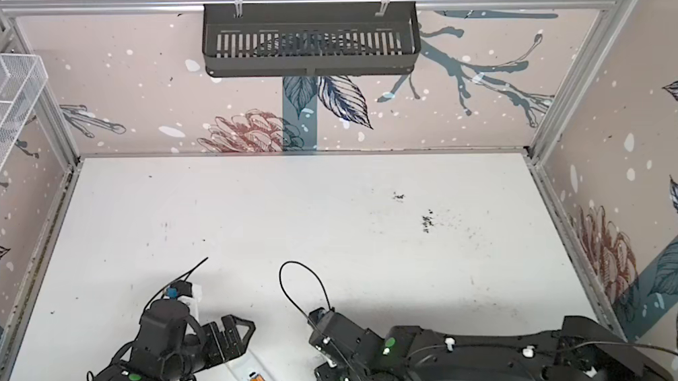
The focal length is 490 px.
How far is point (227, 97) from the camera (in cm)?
118.0
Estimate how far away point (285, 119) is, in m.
1.234
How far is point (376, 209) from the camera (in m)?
1.132
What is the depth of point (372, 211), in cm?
113.0
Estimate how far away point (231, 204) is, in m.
1.150
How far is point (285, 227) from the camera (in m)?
1.107
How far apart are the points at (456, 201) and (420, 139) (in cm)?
20.5
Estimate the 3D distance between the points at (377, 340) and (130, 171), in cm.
80.2
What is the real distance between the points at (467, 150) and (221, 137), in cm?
64.7
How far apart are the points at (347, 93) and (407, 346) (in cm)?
70.8
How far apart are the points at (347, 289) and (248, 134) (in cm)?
48.9
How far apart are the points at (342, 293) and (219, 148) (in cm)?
52.8
